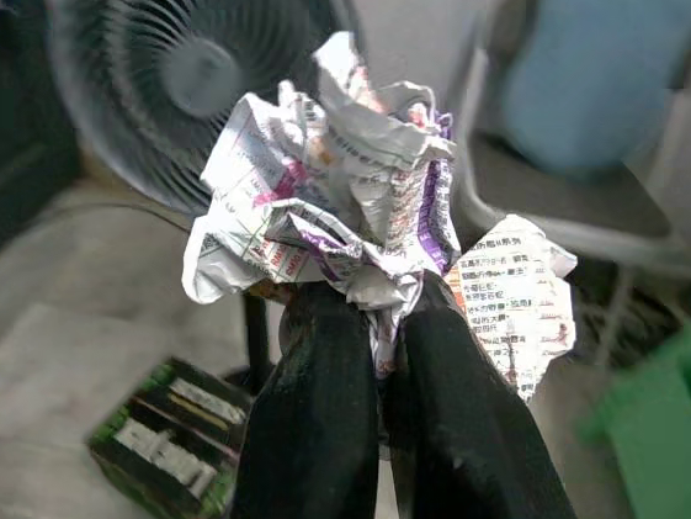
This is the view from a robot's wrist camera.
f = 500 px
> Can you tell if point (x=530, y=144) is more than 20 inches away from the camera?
Yes
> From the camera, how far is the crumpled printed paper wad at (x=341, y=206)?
Roughly 3.1 inches
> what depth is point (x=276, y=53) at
Roughly 16.0 inches
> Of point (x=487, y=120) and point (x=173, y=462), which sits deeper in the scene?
Point (x=487, y=120)
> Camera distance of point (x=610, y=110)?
Roughly 36.4 inches
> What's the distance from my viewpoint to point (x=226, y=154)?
Roughly 3.4 inches
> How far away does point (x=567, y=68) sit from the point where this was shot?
Roughly 35.9 inches
